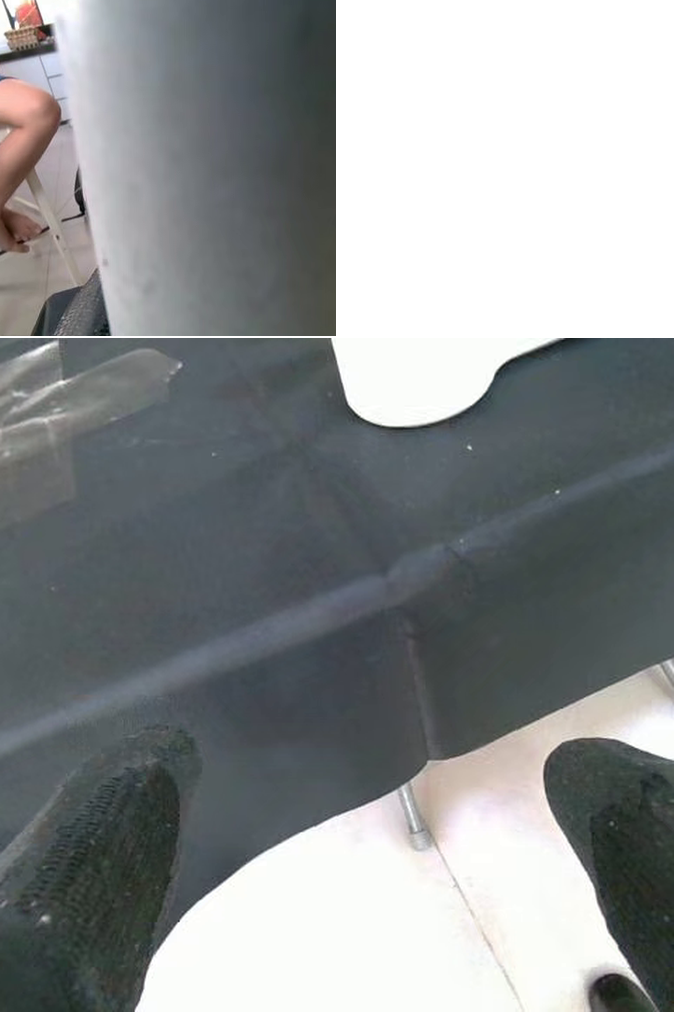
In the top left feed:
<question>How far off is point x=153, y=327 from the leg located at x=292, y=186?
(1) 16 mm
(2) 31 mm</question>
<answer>2</answer>
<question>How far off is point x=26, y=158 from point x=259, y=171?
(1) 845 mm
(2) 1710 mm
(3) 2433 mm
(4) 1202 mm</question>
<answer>4</answer>
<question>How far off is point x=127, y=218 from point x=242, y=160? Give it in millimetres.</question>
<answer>18 mm</answer>
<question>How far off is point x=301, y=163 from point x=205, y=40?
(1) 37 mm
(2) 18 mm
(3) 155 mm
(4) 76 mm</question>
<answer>2</answer>
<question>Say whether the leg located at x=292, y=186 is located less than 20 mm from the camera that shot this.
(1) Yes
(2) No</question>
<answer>2</answer>
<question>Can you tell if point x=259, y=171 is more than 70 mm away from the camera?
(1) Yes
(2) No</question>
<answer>2</answer>
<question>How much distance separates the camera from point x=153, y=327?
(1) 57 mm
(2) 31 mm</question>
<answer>1</answer>
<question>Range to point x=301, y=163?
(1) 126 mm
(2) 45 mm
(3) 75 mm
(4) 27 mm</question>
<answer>2</answer>
